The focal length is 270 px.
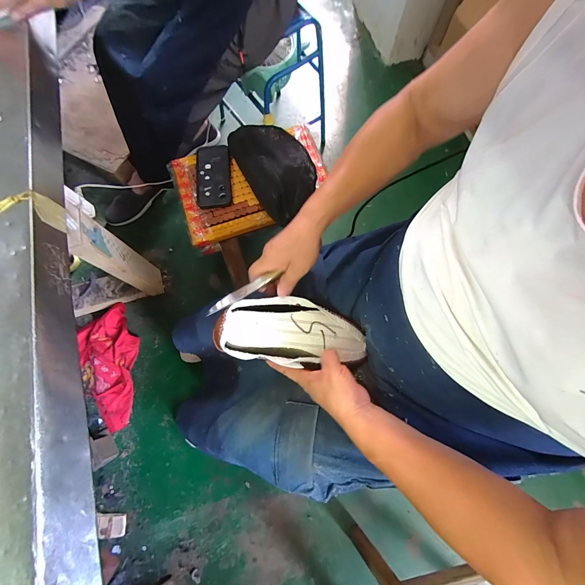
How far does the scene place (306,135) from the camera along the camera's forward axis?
2.309ft

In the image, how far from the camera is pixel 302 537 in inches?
33.66

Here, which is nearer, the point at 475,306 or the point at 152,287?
the point at 475,306

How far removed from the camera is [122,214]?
45.25 inches

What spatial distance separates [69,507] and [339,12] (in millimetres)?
2452

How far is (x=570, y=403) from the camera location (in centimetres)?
18.8

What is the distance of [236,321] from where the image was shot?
0.408 m

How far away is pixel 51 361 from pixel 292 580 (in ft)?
3.140

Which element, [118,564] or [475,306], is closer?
[475,306]

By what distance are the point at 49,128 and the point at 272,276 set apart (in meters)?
0.432

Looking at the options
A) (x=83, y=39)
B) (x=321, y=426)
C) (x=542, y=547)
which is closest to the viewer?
(x=542, y=547)

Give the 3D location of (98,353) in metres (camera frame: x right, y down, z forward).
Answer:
(-0.682, 0.214, 0.957)

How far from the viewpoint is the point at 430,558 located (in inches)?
30.99

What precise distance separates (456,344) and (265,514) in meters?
0.917

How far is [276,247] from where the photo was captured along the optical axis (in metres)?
0.393

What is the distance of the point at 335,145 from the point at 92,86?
119.1cm

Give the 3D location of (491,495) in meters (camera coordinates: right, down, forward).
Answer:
(0.189, 0.193, 0.259)

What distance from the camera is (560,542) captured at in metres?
0.226

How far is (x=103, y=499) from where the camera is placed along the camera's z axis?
871mm

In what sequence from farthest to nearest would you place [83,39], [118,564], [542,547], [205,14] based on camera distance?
[83,39]
[118,564]
[205,14]
[542,547]

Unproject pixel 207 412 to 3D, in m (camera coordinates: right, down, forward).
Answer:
(-0.158, 0.222, 0.504)

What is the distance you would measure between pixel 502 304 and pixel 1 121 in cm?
67.5

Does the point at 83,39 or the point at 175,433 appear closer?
the point at 175,433
